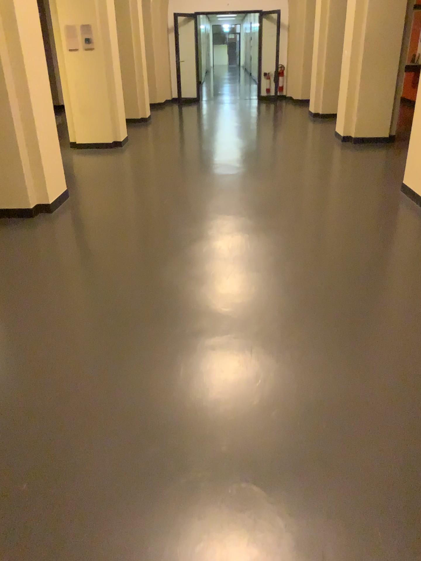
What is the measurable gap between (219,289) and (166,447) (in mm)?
1330

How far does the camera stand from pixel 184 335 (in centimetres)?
251

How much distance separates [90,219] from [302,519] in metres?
3.36

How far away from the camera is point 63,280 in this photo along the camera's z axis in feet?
10.3

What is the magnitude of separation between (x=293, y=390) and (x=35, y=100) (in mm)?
3504

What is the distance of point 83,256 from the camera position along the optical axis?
3510 millimetres

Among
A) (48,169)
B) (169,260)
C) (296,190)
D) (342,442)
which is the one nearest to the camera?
(342,442)

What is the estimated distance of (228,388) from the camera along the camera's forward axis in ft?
6.93

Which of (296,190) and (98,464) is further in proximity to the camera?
(296,190)

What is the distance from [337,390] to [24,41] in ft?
12.3

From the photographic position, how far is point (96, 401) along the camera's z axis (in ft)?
6.72

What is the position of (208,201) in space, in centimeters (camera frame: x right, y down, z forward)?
(-1, -73, 464)

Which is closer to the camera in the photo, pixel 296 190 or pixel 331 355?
pixel 331 355

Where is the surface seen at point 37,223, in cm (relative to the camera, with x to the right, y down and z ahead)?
(-157, -46, 422)

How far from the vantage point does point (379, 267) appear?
3.19 meters

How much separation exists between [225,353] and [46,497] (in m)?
1.06

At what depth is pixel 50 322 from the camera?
266 cm

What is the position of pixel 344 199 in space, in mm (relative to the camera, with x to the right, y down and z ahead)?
(1326, -738, 4570)

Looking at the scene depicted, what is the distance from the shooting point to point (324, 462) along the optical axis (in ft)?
5.65

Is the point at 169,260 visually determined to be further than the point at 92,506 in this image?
Yes

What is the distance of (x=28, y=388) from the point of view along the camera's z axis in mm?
2133

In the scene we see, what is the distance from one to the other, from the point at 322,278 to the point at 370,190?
213 centimetres

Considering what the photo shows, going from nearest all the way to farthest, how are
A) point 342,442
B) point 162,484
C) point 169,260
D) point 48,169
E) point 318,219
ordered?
point 162,484, point 342,442, point 169,260, point 318,219, point 48,169
